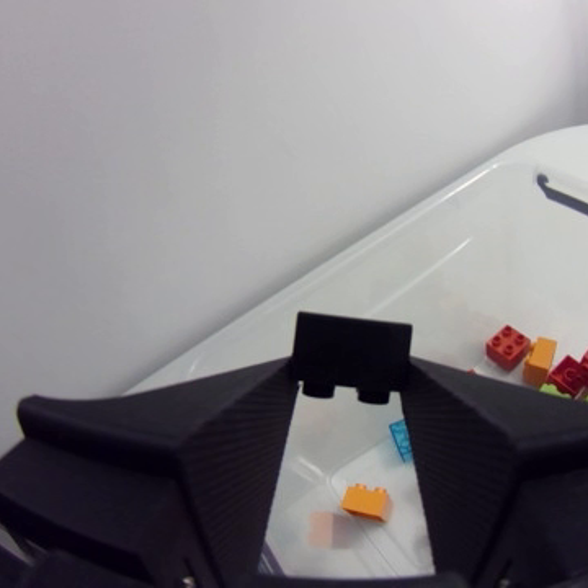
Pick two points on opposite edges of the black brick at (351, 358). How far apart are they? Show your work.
Physical size ~ 1.9 cm
Endpoints: (349, 386), (356, 320)
Size in the image = sqrt((356 - 349)**2 + (386 - 320)**2) = 66 px
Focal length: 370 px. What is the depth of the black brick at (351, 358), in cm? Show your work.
Depth = focal length * physical size / size in the image = 370 * 1.9 / 66 = 10.7 cm
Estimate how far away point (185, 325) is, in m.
0.457
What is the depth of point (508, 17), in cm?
51.4
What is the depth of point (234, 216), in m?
0.433
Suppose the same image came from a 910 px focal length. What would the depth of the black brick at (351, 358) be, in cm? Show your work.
Depth = focal length * physical size / size in the image = 910 * 1.9 / 66 = 26.2 cm
